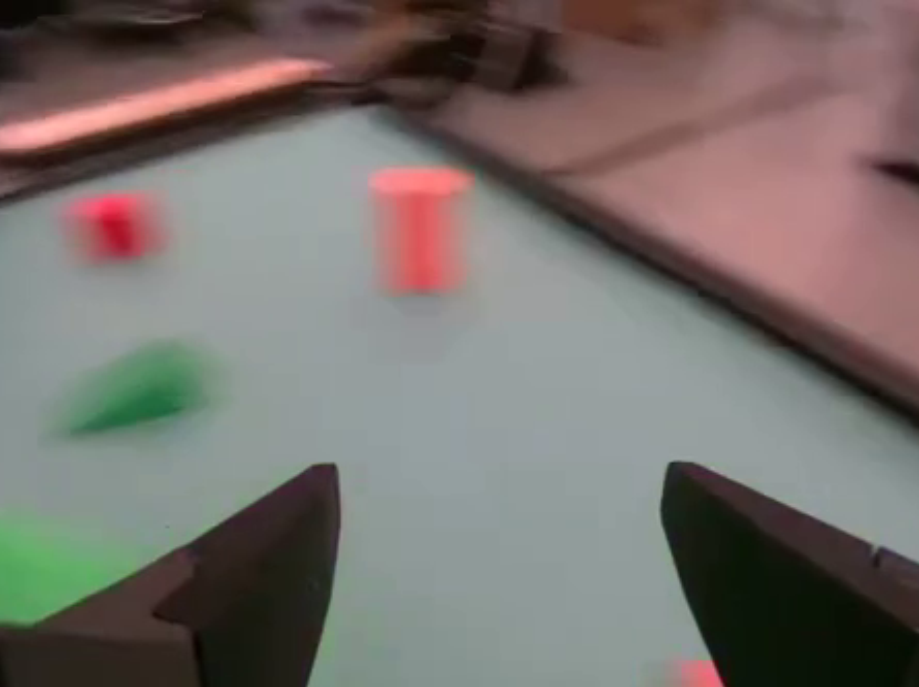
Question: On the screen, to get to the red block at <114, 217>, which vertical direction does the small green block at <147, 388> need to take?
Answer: up

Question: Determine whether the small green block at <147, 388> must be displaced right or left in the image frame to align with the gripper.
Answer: right

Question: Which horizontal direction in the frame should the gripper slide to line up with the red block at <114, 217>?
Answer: left

